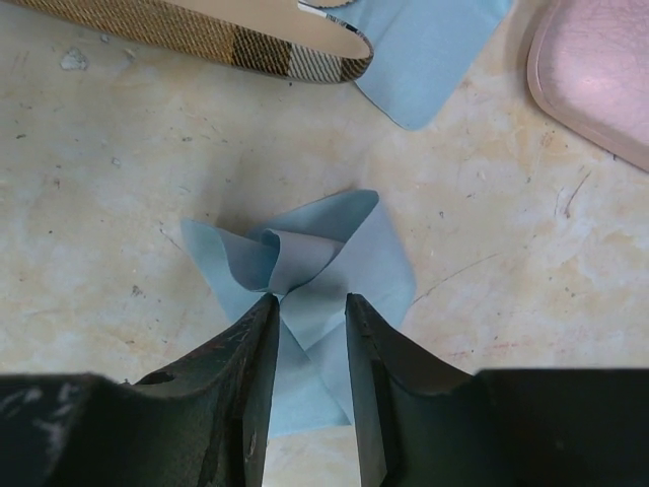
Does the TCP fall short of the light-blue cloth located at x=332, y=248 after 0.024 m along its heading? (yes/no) no
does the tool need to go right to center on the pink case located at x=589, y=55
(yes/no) yes
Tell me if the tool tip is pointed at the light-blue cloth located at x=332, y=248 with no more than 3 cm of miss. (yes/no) yes
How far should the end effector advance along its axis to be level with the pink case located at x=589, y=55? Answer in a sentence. Along where the gripper points, the separation between its tips and the pink case located at x=589, y=55 is 3.3 in.
